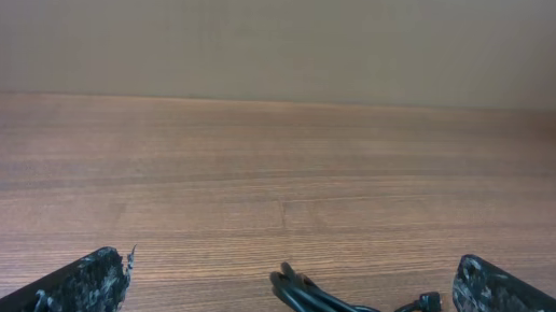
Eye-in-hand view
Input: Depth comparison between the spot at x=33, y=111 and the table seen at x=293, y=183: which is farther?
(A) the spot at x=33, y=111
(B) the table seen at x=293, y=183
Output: A
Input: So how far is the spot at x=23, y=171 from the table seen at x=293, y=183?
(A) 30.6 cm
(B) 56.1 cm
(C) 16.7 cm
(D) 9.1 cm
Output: A
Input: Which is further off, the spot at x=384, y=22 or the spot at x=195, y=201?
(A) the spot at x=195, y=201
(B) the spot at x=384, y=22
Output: B
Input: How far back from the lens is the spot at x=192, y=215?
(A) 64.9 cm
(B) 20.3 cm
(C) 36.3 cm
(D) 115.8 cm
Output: C
